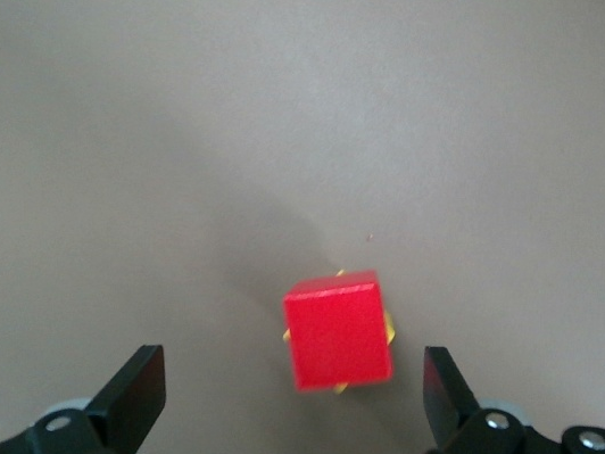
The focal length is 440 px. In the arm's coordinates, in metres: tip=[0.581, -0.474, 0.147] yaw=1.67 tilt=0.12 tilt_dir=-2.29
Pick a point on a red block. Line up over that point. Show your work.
Red block: pixel (338, 330)
Going straight down, the gripper lands at: (312, 312)
Offset right in the picture ≈ 0.013 m
Offset up in the picture ≈ -0.008 m
Picture right, in the arm's axes = (cos(yaw), sin(yaw)) = (cos(1.67), sin(1.67)) = (-0.099, 0.995)
Picture up, in the arm's axes = (-sin(yaw), cos(yaw)) = (-0.995, -0.099)
Move = offset right × picture right + offset up × picture up = 0.013 × (-0.099, 0.995) + (-0.008) × (-0.995, -0.099) = (0.007, 0.014) m
Target = tip + move = (0.581, -0.474) + (0.007, 0.014) = (0.588, -0.460) m
Distance to move = √(0.007² + 0.014²) = 0.016 m
Lined up already (within 0.02 m)? 0.016 < 0.02, so yes
